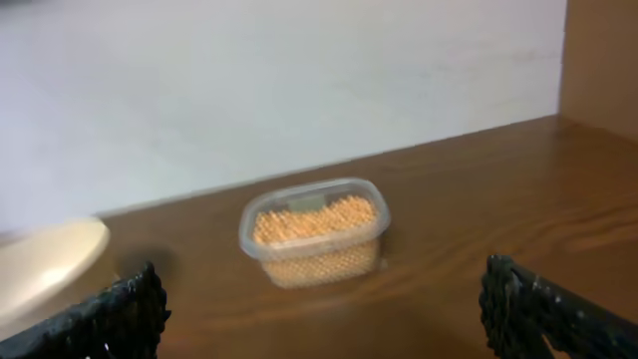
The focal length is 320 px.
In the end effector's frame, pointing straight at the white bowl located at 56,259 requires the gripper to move down.
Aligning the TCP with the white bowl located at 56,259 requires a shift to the left.
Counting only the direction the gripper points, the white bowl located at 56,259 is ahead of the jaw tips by 9.0 in.
